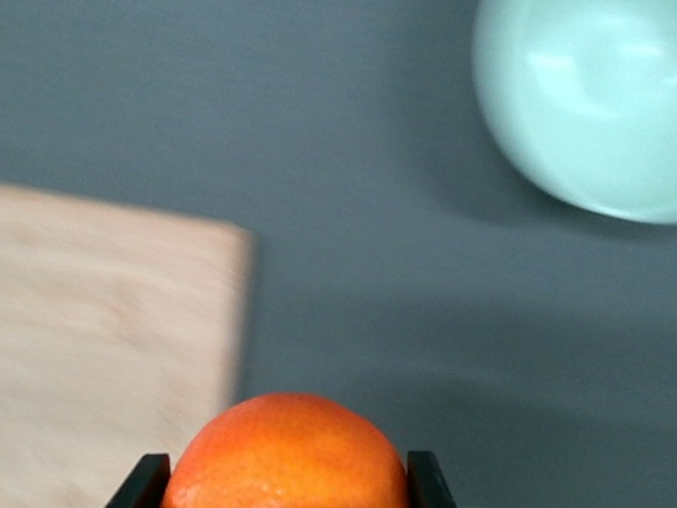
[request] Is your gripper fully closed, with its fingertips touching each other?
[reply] No, the fingertips are apart, with something between them.
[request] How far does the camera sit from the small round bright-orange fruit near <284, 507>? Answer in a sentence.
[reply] The small round bright-orange fruit near <284, 507> sits about 11.8 cm away.
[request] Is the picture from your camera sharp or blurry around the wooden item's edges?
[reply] Blurry
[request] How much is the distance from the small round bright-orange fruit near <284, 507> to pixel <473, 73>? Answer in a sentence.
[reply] I get 22.5 cm.
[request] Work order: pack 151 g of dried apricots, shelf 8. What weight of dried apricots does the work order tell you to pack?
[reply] The work order says to pack 151 g of dried apricots.
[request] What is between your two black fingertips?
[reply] A round orange fruit is between them.
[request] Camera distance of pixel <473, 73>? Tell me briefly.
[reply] Roughly 27.5 cm.
